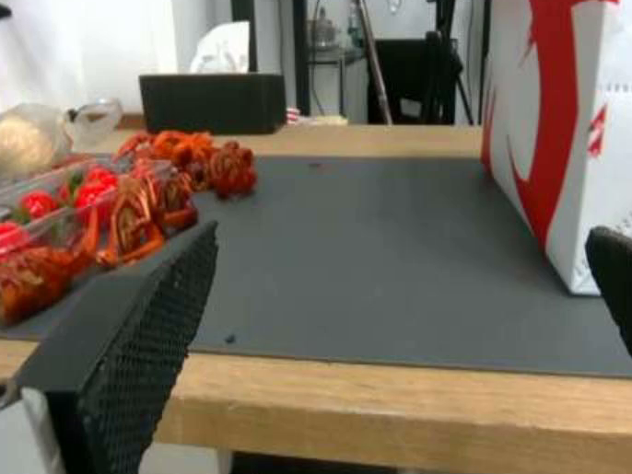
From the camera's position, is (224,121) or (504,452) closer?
(504,452)

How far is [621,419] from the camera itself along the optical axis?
0.18 m

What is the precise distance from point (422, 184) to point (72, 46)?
77.4cm

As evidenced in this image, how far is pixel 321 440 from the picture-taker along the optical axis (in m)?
0.21

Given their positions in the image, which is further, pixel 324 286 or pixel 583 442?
pixel 324 286

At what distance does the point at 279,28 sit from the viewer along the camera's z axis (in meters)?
1.22

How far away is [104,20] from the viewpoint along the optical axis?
2.836 feet

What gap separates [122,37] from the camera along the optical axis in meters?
0.86

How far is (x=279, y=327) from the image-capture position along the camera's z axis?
0.26 metres

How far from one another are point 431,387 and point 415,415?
0.060 feet

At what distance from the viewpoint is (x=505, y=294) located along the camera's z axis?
0.890 feet

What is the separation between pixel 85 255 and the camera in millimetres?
320

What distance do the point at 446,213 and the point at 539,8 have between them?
0.498 ft

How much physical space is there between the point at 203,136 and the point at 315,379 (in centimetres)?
39.0

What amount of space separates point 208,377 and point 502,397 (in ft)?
0.47

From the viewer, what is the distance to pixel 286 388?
0.721 ft

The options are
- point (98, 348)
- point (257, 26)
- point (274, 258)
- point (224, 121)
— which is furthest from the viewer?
point (257, 26)

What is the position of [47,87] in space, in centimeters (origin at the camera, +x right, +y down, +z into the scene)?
(-53.9, -22.8, 95.5)

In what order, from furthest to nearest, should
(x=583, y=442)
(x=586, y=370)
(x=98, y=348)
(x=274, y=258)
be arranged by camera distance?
(x=274, y=258)
(x=586, y=370)
(x=583, y=442)
(x=98, y=348)

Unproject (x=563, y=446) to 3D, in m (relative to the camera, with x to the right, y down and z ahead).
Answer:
(0.103, 0.066, 0.179)

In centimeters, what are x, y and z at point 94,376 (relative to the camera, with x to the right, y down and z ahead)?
(-3.5, 1.7, 7.7)

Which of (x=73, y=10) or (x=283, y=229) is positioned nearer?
(x=283, y=229)
